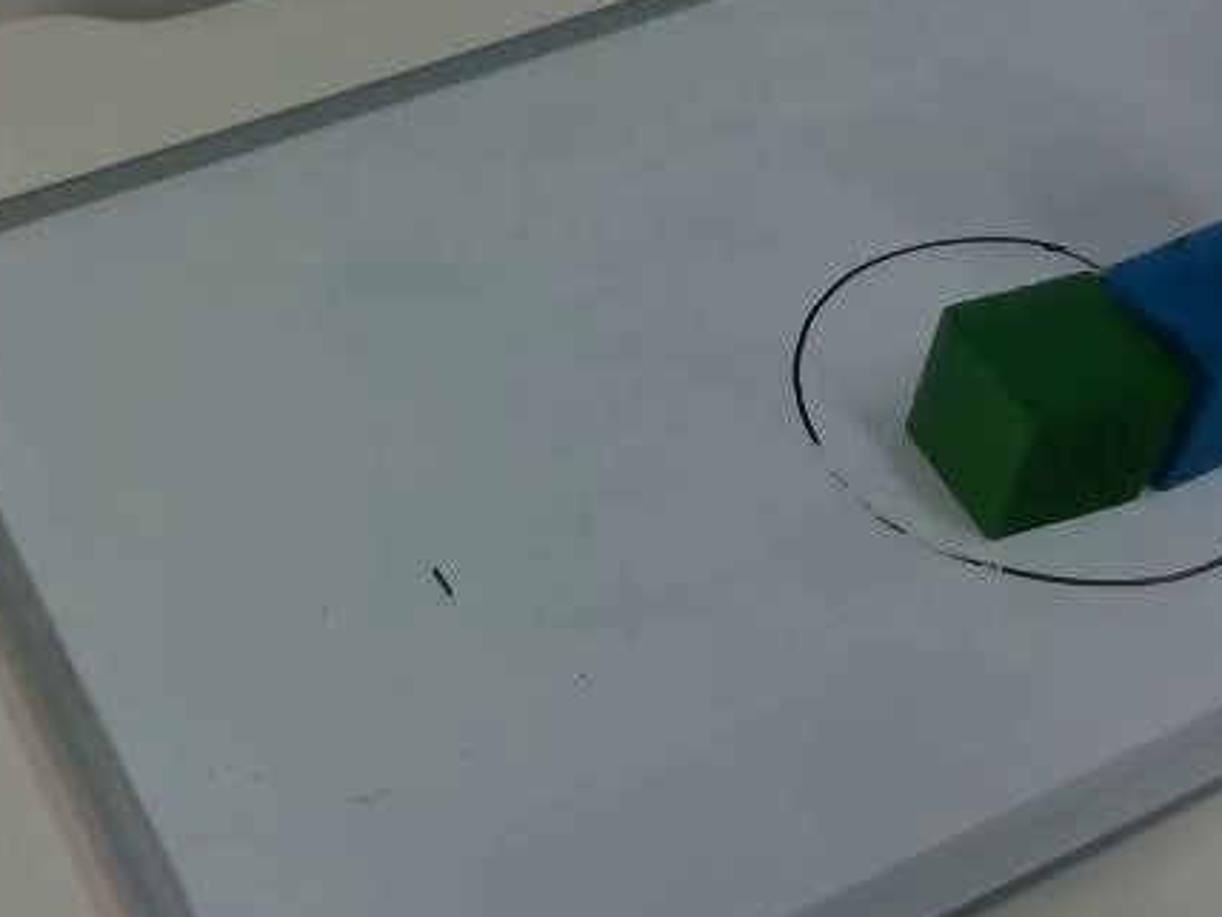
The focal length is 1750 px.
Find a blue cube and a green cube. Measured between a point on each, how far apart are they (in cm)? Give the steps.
Blue cube: at (1203, 289), depth ≈ 50.0 cm
Green cube: at (1049, 404), depth ≈ 47.7 cm
Offset across the image ≈ 6.3 cm
Depth offset = 50.0 − 47.7 = 2.3 cm
Total distance = √(offset across the image² + depth offset²) = √(6.3² + 2.3²) = 6.7 cm
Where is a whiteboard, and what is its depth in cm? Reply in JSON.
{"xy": [518, 712], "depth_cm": 47.7}
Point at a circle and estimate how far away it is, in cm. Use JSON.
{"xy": [1183, 532], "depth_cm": 51.0}
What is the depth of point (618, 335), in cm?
57.6
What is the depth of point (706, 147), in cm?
64.1
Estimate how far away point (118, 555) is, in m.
0.52
